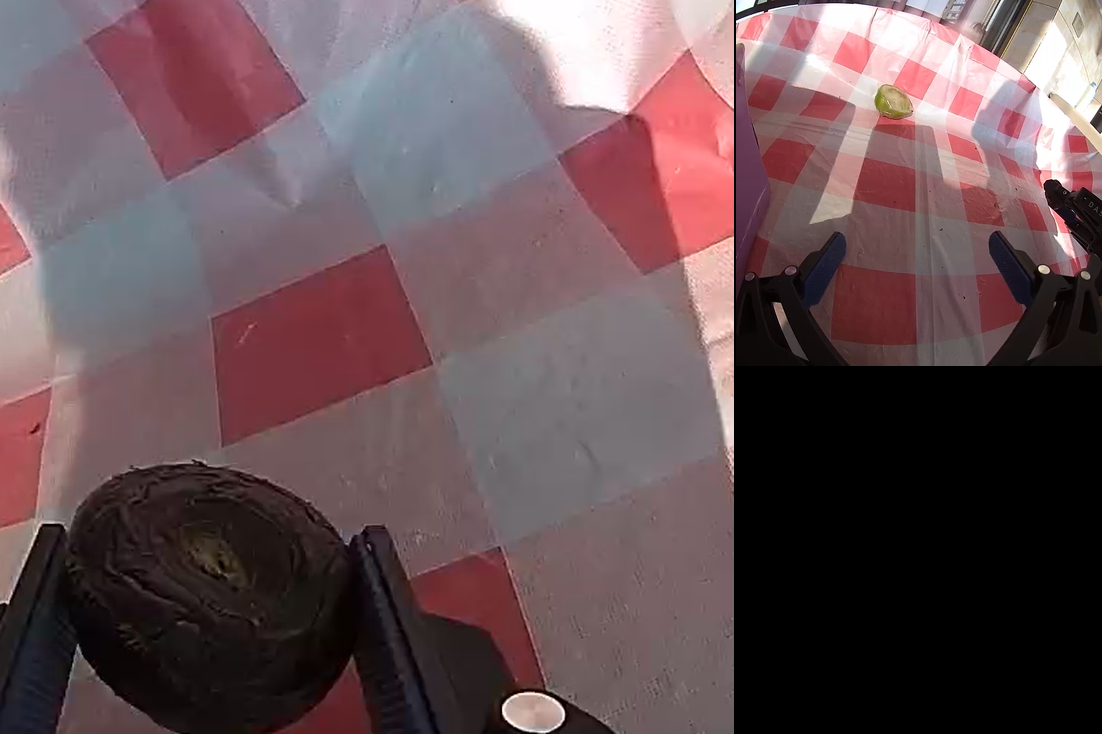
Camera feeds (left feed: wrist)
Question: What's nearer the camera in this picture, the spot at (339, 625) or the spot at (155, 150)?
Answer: Comparing the spot at (339, 625) and the spot at (155, 150), the smaller distance from the camera belongs to the spot at (339, 625).

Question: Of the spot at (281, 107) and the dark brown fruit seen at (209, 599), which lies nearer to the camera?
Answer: Between the spot at (281, 107) and the dark brown fruit seen at (209, 599), the one that comes first in depth is the dark brown fruit seen at (209, 599).

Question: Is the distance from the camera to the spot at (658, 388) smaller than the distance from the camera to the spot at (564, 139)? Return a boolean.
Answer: true

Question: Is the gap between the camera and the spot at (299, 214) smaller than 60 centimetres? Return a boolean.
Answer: true

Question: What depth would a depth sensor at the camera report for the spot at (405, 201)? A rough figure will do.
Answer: The estimated depth of the spot at (405, 201) from the camera is 25 centimetres.

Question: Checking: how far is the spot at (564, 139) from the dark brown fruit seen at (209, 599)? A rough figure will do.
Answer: A straight line from the spot at (564, 139) to the dark brown fruit seen at (209, 599) would be 19 centimetres long.

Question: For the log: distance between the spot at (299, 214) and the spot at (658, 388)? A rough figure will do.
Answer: The 3D distance between the spot at (299, 214) and the spot at (658, 388) comes to 13 centimetres.

